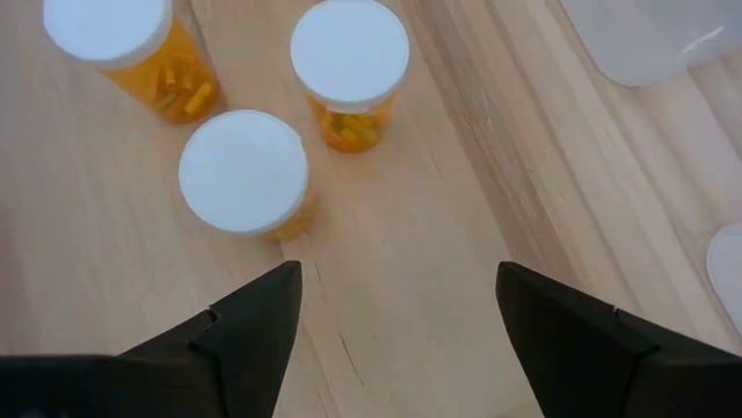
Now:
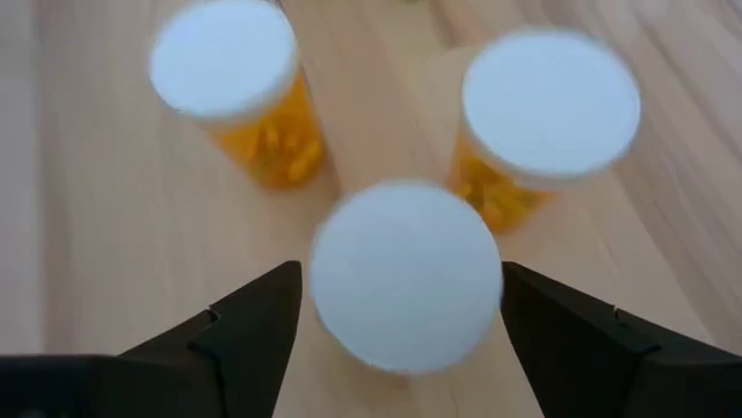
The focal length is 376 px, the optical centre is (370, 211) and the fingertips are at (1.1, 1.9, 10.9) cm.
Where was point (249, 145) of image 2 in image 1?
[150, 88]
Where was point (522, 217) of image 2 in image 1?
[369, 137]
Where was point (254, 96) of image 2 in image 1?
[143, 47]
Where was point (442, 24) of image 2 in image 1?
out of view
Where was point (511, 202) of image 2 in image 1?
[360, 126]
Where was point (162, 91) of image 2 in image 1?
[61, 40]
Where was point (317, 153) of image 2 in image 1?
[210, 92]
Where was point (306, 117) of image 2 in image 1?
[196, 60]
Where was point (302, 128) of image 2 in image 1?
[194, 71]
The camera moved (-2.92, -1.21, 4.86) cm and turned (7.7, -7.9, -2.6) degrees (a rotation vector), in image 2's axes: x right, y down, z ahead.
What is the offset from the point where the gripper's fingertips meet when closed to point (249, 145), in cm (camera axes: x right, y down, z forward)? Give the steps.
Match in image 1: (150, 88)
Lens distortion: small, but there's too little parallax to triangulate reliably
Depth by eye ≈ 12.8 cm
Right of the camera = (x - centre x) × depth / focal length = (249 - 370) × 12.8 / 376 = -4.1 cm
Down from the camera = (y - centre y) × depth / focal length = (145 - 211) × 12.8 / 376 = -2.2 cm
Offset = (right, down, depth) - fingertips = (-4.1, -2.2, 12.8) - (1.1, 1.9, 10.9) = (-5.2, -4.1, 1.9) cm
Between the fingers? no
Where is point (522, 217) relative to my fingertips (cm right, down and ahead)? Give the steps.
Match in image 1: (369, 137)
Lens distortion: small
Without the rotation = (369, 137) rotated by (-7.7, 7.9, 2.6) degrees = (423, 189)
Parallax in x = 423 - 522 = -99 px
Pixels from centre = 423 - 370 = 53 px
Depth = (focal length × move right - pixels from centre × move ahead) / parallax = (376 × (-2.92) - 53 × 4.86) / (-99) = (-1097.92 - 257.58) / (-99) = -1355.5 / (-99) = 13.7 cm
Right of the camera = (x - centre x) × depth / focal length = (522 - 370) × 13.7 / 376 = 5.5 cm
Down from the camera = (y - centre y) × depth / focal length = (217 - 211) × 13.7 / 376 = 0.2 cm
Offset = (right, down, depth) - fingertips = (5.5, 0.2, 13.7) - (1.1, 1.9, 10.9) = (4.4, -1.7, 2.8) cm
Between the fingers? no
